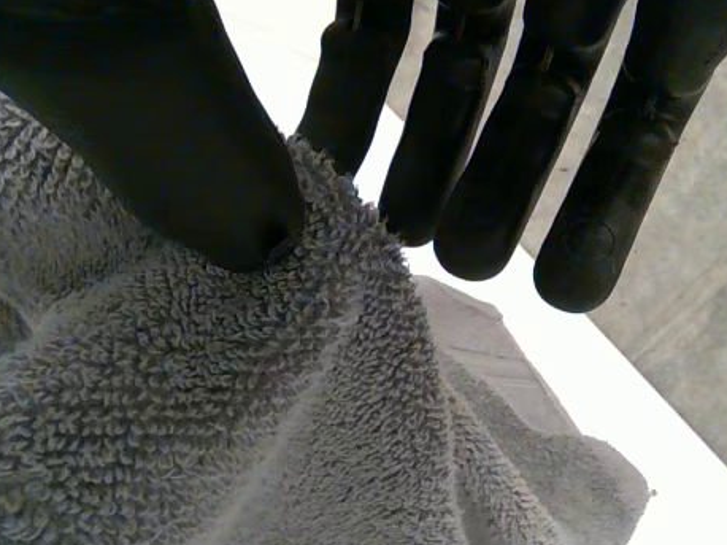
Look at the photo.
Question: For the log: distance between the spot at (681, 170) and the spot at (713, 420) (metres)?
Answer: 0.256

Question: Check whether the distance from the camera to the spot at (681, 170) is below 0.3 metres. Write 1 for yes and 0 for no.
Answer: 0

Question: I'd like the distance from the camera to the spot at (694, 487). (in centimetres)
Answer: 49.9

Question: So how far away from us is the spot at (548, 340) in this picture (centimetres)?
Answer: 56.1

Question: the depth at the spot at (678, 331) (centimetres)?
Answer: 63.1

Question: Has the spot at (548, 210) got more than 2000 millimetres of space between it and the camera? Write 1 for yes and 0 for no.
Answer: 0

